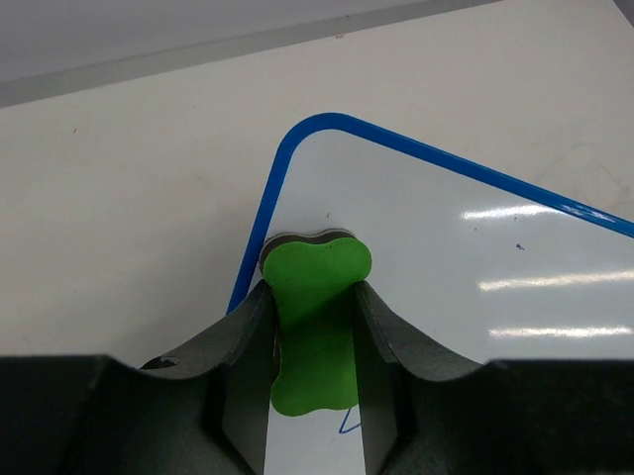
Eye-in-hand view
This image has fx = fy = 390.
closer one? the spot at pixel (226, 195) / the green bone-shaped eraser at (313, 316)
The green bone-shaped eraser at (313, 316) sits closer.

